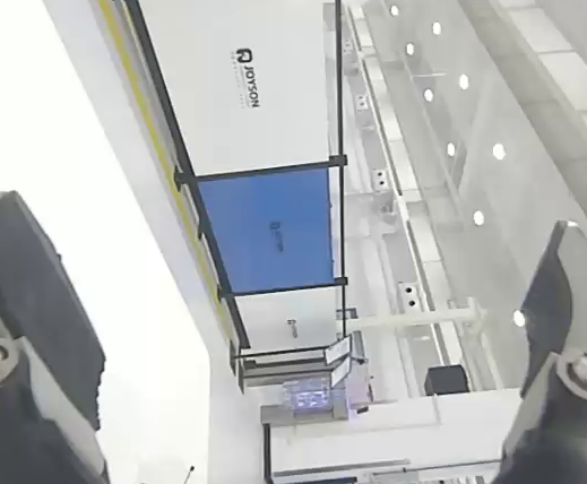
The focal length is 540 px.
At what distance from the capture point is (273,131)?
265.5 centimetres

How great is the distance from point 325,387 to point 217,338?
144.9 cm

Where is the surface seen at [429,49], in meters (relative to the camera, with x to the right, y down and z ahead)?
(1.823, -2.583, 6.565)

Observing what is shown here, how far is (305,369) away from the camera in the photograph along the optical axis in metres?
4.602

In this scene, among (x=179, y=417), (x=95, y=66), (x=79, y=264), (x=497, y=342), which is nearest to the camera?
(x=79, y=264)

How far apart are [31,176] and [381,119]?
6.603 metres

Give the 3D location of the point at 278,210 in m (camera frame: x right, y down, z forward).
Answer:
(-0.088, -0.197, 3.144)

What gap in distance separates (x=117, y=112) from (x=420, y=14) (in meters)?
5.639

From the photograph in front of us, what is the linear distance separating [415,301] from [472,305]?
0.638 meters

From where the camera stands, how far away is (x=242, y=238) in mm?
3328

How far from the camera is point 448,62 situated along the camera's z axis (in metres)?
6.271

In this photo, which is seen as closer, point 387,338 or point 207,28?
point 207,28

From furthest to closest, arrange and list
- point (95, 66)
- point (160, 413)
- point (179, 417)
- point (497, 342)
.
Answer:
point (497, 342) > point (95, 66) > point (179, 417) > point (160, 413)

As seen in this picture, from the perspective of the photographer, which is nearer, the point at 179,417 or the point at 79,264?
the point at 79,264

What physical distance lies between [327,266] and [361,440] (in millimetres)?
2153

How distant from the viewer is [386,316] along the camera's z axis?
19.139 ft

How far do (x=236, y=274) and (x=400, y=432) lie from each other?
2.467 m

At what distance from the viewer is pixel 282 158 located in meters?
2.820

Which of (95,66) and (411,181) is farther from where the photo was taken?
(411,181)

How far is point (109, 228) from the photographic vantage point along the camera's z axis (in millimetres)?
555

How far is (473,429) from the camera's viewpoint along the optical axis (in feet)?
16.042

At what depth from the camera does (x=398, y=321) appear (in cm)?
572.4

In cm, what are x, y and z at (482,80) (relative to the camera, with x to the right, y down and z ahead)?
(216.8, -185.0, 564.8)
